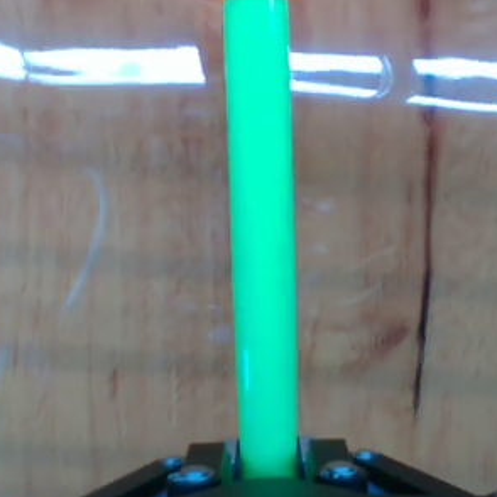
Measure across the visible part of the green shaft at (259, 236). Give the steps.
True size ≈ 1.1 cm
Edges: (232, 237), (293, 235)
Size in pixels = √((293 - 232)² + (237 - 235)²) = 61 px
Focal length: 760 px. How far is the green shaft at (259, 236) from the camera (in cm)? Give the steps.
Depth = focal length · true size / size in pixels = 760 · 1.1 / 61 = 13.7 cm
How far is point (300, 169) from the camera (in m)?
0.30
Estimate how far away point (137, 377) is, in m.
0.31
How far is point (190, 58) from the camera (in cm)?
29.4
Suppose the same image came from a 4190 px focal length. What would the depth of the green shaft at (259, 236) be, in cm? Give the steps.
Depth = focal length · true size / size in pixels = 4190 · 1.1 / 61 = 75.6 cm
